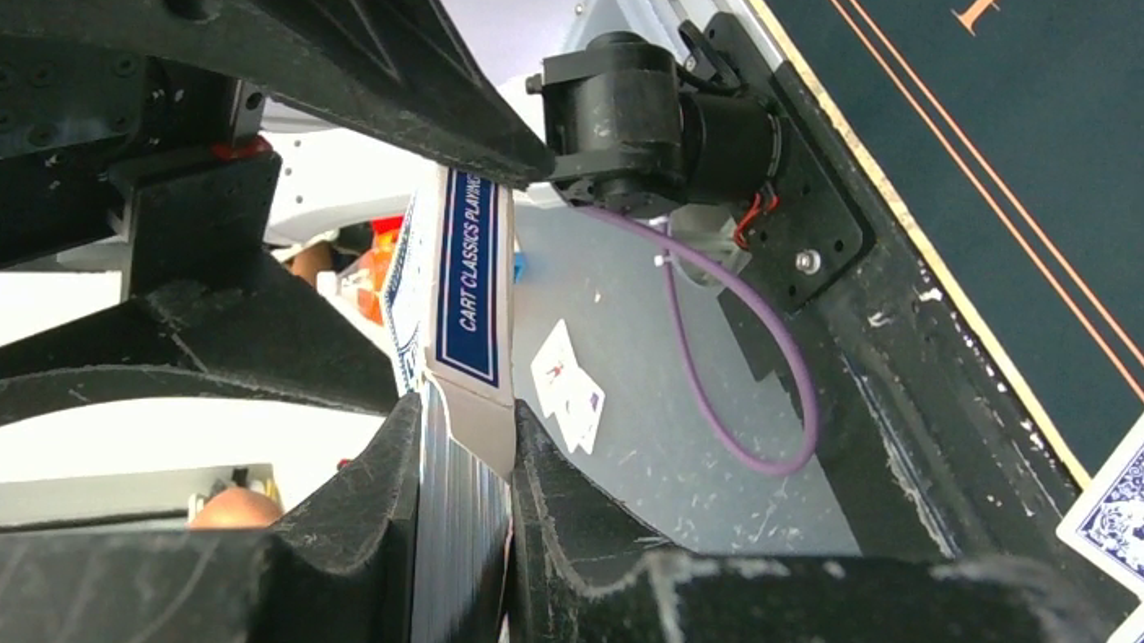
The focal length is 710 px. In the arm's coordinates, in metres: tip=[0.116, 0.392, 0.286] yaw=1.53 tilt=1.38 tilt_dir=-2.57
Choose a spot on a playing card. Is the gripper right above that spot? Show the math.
Playing card: pixel (1109, 521)
Where the gripper would land: right of the image
Gap right in the image ≈ -0.038 m
Gap up in the image ≈ -0.035 m
Image right, in the arm's axes = (cos(yaw), sin(yaw)) = (cos(1.53), sin(1.53)) = (0.041, 0.999)
Image up, in the arm's axes = (-sin(yaw), cos(yaw)) = (-0.999, 0.041)
Move = gap right × image right + gap up × image up = -0.038 × (0.041, 0.999) + (-0.035) × (-0.999, 0.041) = (0.033, -0.039) m
Goal = tip + move = (0.116, 0.392) + (0.033, -0.039) = (0.149, 0.353) m
Length of the move = √(0.033² + (-0.039)²) = 0.051 m
Lined up (within 0.02 m)? 0.051 ≥ 0.02, so no
